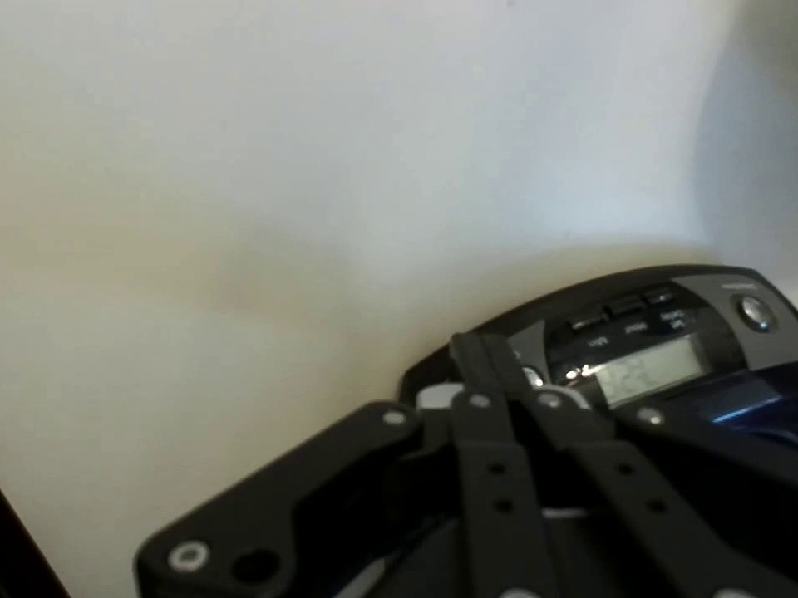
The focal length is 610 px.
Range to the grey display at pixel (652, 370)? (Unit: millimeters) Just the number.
181
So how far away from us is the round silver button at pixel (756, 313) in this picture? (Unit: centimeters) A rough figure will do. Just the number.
19
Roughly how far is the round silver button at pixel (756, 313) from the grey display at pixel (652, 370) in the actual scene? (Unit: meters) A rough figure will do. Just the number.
0.04
